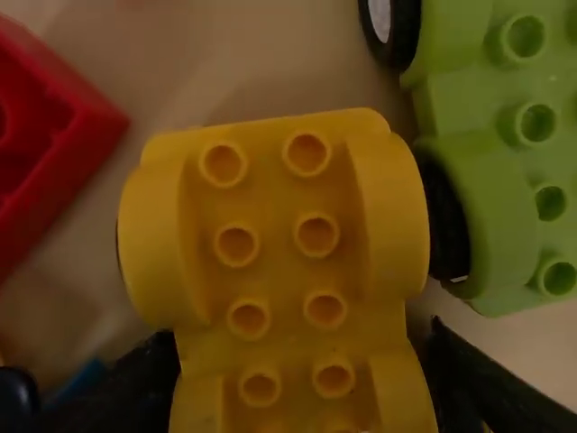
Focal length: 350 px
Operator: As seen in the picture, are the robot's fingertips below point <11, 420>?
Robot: no
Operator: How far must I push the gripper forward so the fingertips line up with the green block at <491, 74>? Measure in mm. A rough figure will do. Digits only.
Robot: 7
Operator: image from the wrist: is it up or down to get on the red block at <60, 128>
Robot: up
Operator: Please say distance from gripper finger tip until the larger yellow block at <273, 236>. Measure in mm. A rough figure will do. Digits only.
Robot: 38
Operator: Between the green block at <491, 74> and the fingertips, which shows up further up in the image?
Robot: the green block at <491, 74>
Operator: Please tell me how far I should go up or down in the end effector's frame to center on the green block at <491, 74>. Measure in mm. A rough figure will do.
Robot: 68 up
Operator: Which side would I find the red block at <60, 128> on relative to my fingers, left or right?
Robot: left
